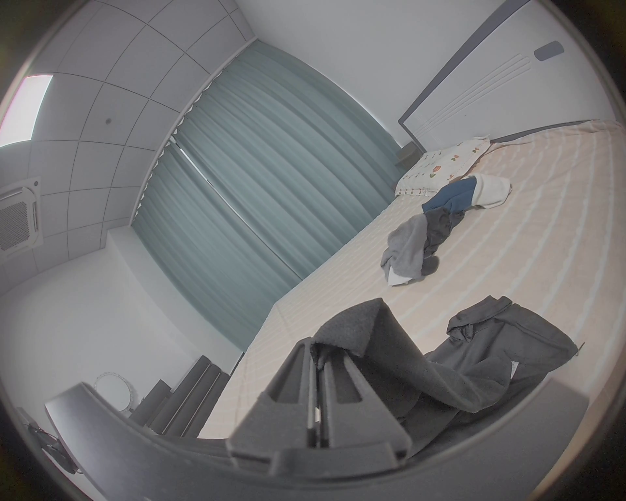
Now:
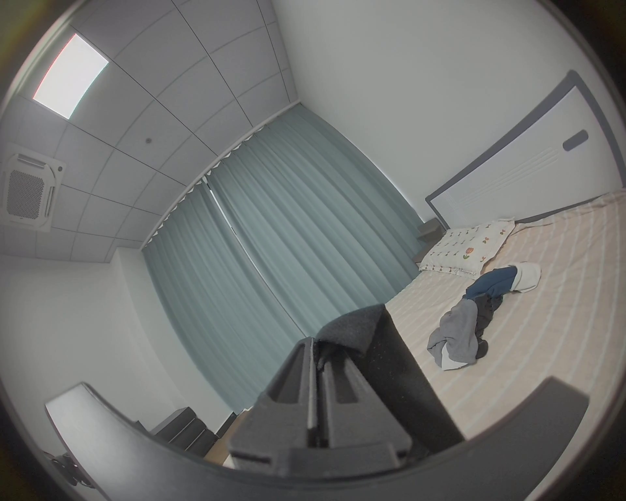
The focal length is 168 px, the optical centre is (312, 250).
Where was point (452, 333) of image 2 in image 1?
[396, 246]
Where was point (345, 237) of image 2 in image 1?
[318, 169]
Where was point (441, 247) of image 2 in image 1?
[414, 170]
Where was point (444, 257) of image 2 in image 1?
[414, 179]
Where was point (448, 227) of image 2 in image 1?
[424, 150]
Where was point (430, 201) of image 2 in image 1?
[403, 123]
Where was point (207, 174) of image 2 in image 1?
[174, 133]
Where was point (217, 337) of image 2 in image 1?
[214, 285]
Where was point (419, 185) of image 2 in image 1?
[390, 107]
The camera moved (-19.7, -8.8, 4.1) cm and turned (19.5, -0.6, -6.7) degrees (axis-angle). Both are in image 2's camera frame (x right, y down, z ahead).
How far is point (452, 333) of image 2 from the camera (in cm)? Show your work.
In image 1: (396, 246)
Lens distortion: too large to triangulate
Depth by eye ≈ 41.1 cm
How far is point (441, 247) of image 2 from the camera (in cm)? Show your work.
In image 1: (414, 170)
Lens distortion: too large to triangulate
Depth by eye ≈ 107.0 cm
